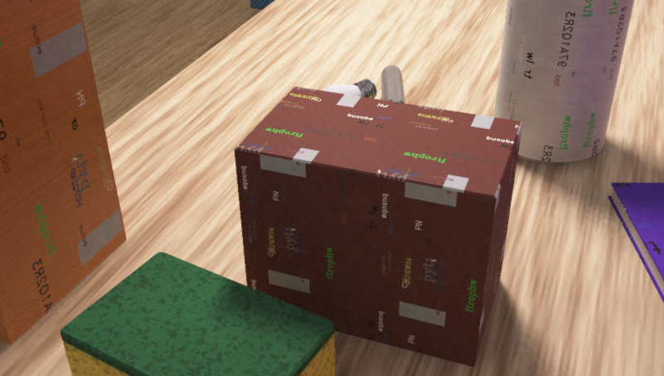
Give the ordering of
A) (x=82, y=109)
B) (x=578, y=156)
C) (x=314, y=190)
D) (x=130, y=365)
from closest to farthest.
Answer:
(x=130, y=365)
(x=314, y=190)
(x=82, y=109)
(x=578, y=156)

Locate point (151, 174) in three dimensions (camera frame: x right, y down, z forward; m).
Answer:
(-0.122, -0.009, 0.510)

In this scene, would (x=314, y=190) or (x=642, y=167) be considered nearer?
(x=314, y=190)

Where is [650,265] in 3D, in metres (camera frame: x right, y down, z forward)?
(0.176, 0.043, 0.419)

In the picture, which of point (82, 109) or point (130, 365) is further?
point (82, 109)

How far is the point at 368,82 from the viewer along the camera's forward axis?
0.580 meters

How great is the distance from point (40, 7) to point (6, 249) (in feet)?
0.377

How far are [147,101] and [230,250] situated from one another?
21.5 cm

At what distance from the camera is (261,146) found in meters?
0.343

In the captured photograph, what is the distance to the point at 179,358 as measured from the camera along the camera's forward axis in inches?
12.29

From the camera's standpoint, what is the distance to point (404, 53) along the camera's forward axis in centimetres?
67.7

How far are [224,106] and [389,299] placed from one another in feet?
0.940

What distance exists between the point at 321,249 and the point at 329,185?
3.8cm

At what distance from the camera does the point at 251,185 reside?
0.351 metres

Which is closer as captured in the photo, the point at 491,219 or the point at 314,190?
the point at 491,219

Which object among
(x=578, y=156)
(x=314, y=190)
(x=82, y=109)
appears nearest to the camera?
(x=314, y=190)

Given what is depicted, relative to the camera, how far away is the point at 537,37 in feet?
1.535

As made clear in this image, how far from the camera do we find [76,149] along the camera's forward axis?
15.30 inches

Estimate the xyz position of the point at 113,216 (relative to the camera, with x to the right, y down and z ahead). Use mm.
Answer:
(-125, 16, 431)

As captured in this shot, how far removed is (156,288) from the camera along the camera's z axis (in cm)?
35.0

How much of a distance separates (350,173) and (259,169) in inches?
1.76

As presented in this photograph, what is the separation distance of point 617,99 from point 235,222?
328 mm

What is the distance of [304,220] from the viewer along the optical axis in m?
0.350
